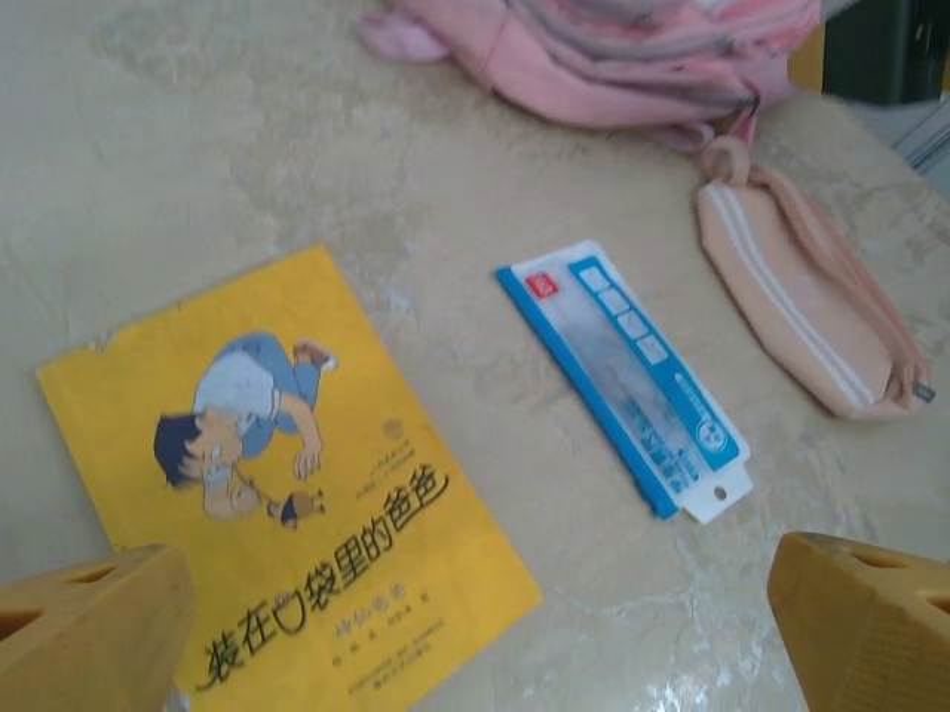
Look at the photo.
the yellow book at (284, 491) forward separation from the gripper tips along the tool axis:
135 millimeters
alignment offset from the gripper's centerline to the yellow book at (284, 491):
87 millimeters left, then 96 millimeters down
